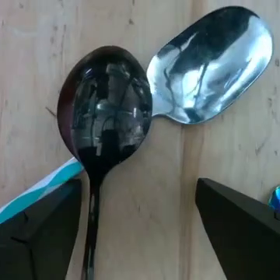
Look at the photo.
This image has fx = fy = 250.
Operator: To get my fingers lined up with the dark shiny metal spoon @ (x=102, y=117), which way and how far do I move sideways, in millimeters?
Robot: It's 14 millimetres to the left.
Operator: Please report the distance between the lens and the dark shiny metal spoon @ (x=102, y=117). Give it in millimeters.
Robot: 82 millimetres.
